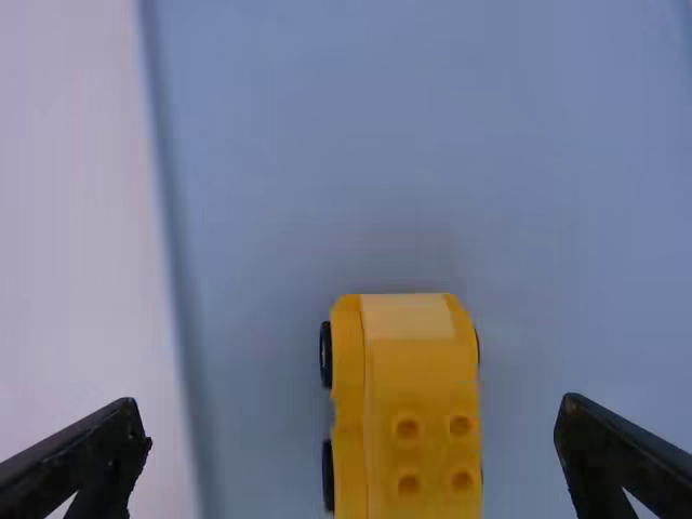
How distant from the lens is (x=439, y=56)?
197 mm

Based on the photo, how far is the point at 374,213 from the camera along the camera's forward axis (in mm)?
188

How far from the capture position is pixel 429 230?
19.0 cm

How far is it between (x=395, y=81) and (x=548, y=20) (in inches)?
3.30

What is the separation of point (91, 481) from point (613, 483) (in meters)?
0.099

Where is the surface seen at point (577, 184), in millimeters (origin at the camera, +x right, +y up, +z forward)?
(108, 38, 198)

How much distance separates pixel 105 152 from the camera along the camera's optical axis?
18.1cm

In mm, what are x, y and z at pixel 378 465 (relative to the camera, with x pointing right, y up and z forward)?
(9, -60, 126)

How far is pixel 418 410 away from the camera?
12.7cm

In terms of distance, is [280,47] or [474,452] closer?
[474,452]

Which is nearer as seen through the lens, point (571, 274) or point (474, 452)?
point (474, 452)

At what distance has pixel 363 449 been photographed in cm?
13.6

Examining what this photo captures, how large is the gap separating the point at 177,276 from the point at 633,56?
0.785 ft

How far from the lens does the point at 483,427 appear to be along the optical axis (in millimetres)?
184

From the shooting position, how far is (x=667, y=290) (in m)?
0.197

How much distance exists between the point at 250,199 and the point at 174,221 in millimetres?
33

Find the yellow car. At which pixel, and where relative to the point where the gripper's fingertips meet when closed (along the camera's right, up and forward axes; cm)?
[417,368], offset (2.1, 0.3, 3.5)

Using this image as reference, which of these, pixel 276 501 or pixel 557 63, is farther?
pixel 557 63
